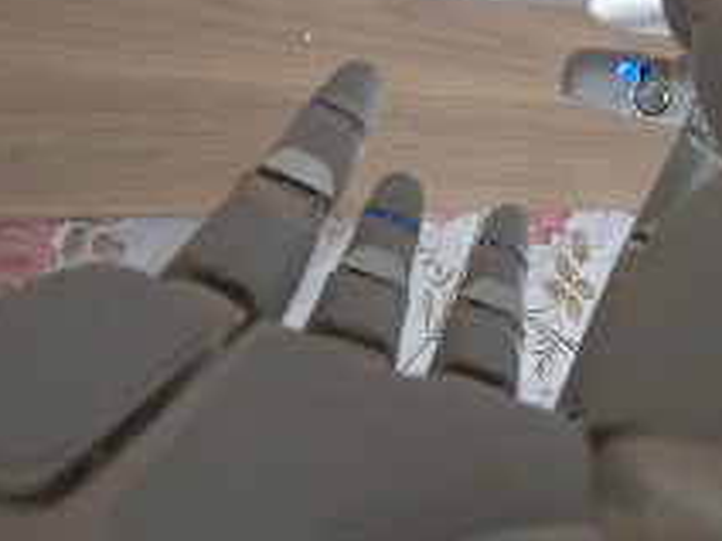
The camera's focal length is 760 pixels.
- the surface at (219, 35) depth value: 15 inches
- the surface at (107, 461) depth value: 3 inches
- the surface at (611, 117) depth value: 19 inches
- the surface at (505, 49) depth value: 16 inches
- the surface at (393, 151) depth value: 20 inches
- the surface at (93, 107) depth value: 17 inches
